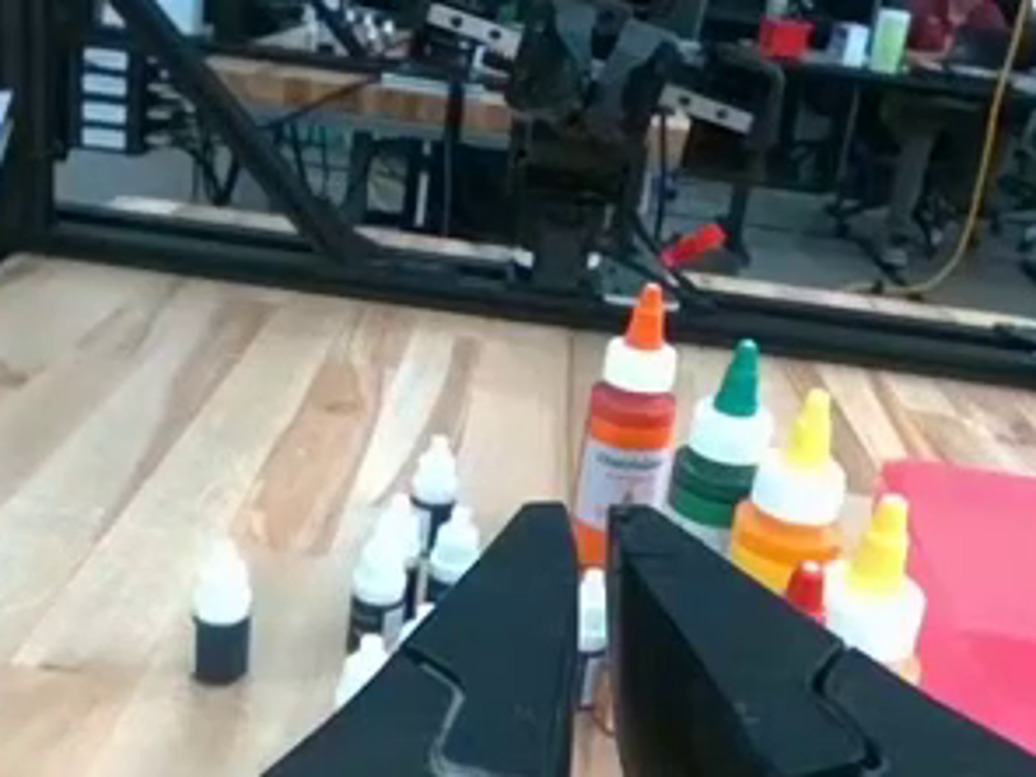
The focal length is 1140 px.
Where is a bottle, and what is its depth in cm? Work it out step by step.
Position in the image: (792, 512)
Opposite edges: (759, 469), (839, 513)
Apparent size = √((839 - 759)² + (513 - 469)²) = 91 px
Real size ≈ 2.8 cm
Distance = focal length · real size / apparent size = 1140 · 2.8 / 91 = 35.1 cm
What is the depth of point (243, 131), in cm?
73.8
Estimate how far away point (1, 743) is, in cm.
33.4
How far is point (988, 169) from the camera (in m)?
4.51
